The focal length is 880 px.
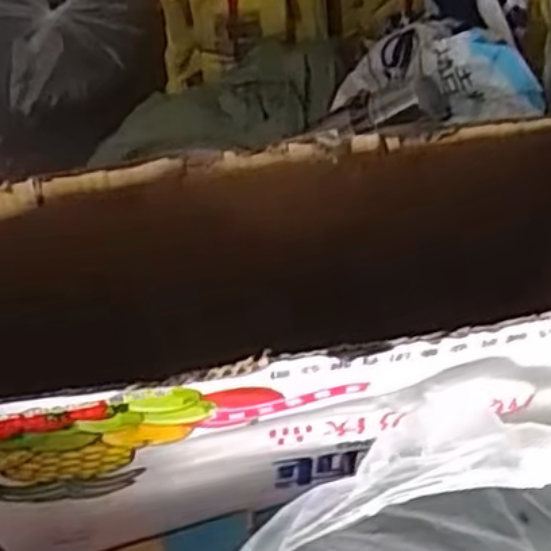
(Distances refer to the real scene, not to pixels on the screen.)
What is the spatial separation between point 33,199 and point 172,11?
931mm

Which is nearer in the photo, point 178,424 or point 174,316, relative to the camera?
point 178,424

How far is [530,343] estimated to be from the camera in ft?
1.278

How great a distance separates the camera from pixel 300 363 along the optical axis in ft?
1.206

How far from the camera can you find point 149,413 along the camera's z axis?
0.390 metres

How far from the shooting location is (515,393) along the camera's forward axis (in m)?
0.441

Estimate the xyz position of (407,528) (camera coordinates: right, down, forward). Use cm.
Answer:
(6.5, 12.5, 43.4)

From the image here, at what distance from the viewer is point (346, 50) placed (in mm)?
1291

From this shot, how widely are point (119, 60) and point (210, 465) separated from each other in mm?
1265

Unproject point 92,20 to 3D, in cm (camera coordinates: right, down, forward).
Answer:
(-33.5, -46.6, 161.4)

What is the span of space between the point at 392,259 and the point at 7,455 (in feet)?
0.763

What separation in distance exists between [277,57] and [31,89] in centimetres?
54.2

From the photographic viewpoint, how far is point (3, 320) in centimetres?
50.8

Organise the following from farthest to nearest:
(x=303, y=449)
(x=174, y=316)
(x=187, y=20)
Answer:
(x=187, y=20), (x=174, y=316), (x=303, y=449)

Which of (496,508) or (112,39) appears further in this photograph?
(112,39)

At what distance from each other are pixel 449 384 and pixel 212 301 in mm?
158

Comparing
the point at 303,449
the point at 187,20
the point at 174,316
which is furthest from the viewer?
the point at 187,20

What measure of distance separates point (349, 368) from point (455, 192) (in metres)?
0.137

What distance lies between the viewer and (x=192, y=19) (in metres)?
1.266

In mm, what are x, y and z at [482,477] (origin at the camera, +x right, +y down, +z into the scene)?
(92, 90, 392)

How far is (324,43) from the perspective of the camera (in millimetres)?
1261

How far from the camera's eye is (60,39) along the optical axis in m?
1.588

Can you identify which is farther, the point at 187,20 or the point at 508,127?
the point at 187,20
